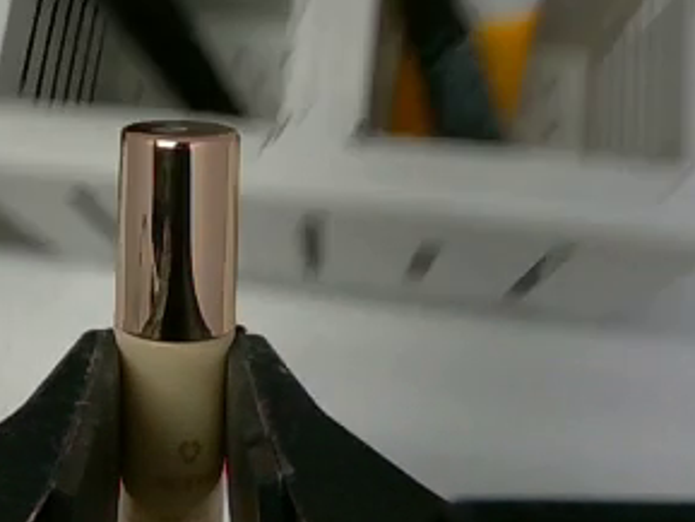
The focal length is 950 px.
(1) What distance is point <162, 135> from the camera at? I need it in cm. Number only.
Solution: 12.7
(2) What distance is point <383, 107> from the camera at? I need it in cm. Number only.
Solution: 24.8
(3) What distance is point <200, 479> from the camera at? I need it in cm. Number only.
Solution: 13.9
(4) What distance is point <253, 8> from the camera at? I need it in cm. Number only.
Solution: 33.0
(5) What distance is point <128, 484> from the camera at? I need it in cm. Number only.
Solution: 13.5
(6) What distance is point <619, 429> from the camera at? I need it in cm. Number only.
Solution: 34.0
